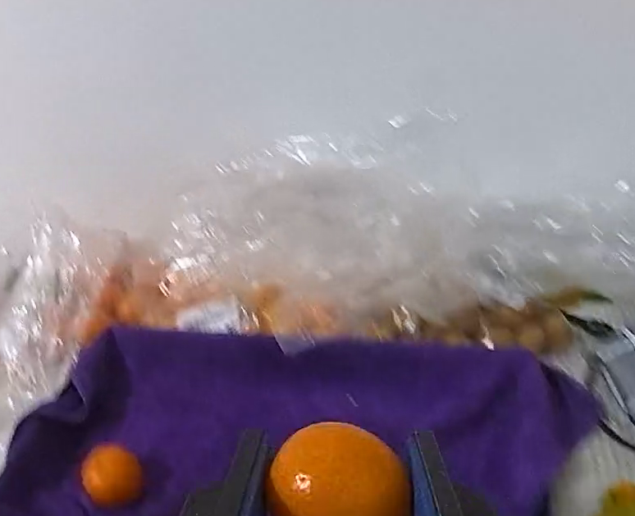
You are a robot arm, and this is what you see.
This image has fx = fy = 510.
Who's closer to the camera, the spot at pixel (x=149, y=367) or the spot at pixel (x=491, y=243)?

The spot at pixel (x=491, y=243).

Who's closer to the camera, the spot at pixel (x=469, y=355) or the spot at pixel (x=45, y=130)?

The spot at pixel (x=469, y=355).

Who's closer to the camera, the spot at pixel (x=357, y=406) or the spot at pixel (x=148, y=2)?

The spot at pixel (x=357, y=406).

